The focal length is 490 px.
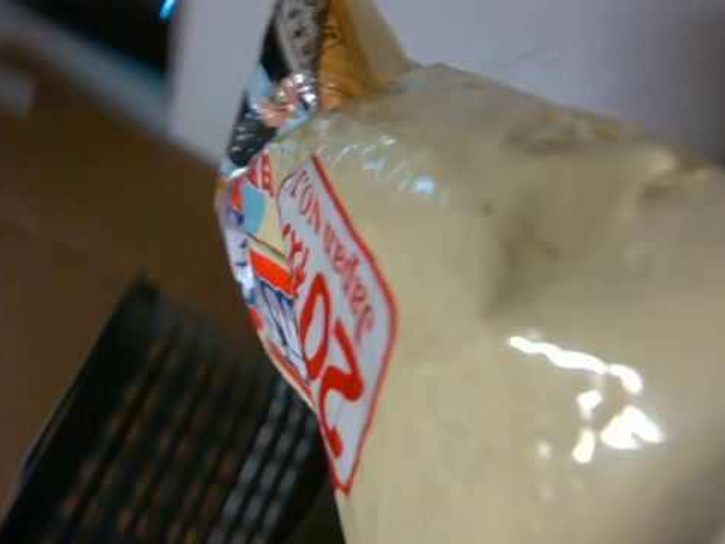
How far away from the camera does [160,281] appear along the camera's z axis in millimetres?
813

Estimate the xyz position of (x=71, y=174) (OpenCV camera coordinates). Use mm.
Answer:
(-441, -149, 775)

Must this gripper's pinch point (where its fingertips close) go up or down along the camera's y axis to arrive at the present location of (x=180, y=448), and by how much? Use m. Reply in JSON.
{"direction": "down", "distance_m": 0.128}

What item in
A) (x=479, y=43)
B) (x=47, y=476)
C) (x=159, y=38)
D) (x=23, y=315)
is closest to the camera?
(x=479, y=43)

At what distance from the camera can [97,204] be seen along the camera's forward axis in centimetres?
78.7

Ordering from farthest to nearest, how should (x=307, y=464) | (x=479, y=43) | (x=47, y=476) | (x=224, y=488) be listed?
(x=307, y=464) > (x=224, y=488) > (x=47, y=476) > (x=479, y=43)

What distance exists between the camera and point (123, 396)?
44.1 centimetres

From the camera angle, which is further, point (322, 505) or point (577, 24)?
point (322, 505)

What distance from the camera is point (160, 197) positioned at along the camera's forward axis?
2.671 ft

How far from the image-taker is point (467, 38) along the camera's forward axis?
0.32m

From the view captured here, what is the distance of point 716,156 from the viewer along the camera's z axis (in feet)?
0.98

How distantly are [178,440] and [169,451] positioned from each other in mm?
12

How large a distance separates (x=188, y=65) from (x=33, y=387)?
1.746ft

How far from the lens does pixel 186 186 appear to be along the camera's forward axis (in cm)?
82.8

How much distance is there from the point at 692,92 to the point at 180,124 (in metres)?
0.72

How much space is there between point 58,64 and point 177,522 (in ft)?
2.23

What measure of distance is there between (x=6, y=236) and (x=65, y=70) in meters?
0.26

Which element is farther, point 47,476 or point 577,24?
point 47,476

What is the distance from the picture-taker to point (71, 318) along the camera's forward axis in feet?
2.55

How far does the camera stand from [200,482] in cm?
47.3

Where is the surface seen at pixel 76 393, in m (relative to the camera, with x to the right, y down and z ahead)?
(-0.235, 0.101, 0.420)

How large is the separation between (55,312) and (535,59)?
0.77m

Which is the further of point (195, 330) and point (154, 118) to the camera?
point (154, 118)

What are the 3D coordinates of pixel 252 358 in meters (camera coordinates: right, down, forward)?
(-0.111, 0.089, 0.511)

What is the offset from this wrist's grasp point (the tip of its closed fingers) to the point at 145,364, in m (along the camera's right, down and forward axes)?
(-0.198, 0.048, 0.354)

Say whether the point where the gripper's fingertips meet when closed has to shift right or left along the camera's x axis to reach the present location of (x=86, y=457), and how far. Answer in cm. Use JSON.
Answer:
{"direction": "left", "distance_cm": 24.0}

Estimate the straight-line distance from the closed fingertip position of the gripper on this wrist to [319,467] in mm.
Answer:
475
